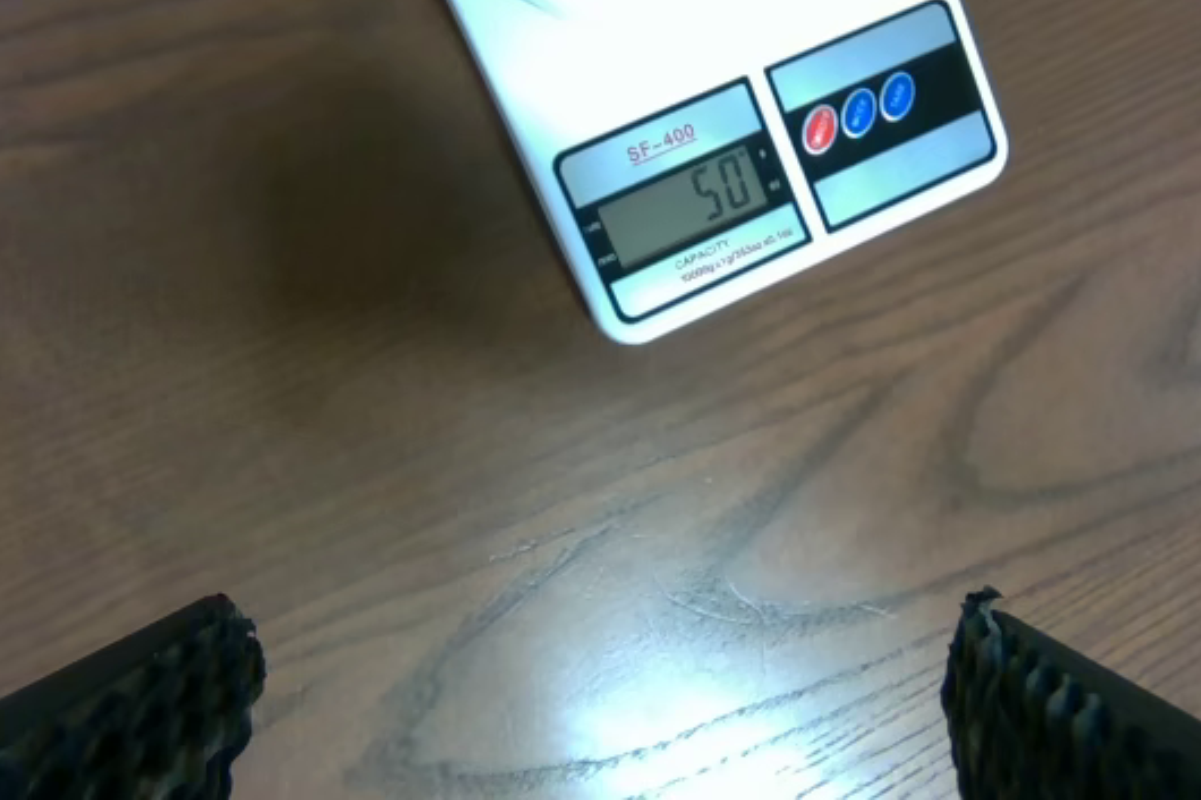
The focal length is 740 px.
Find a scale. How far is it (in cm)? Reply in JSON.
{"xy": [751, 121], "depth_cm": 22.7}
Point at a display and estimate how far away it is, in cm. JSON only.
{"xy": [705, 196], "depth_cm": 22.7}
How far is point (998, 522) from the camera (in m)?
0.255
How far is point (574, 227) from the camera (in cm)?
22.0
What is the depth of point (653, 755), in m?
0.237
